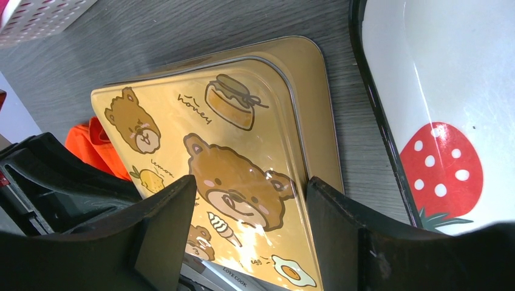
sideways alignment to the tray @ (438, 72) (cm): 9.7 right
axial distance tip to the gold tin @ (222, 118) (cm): 2.3
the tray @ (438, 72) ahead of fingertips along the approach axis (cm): 3.3
